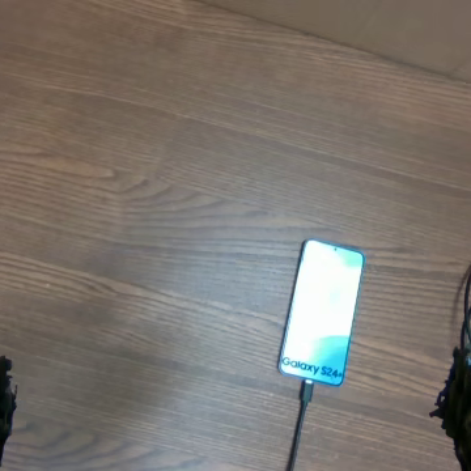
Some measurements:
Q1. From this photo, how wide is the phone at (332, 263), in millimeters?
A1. 75 mm.

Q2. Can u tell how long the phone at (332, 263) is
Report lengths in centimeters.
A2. 15.6 cm.

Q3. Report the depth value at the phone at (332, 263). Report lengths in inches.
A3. 19.7 in.

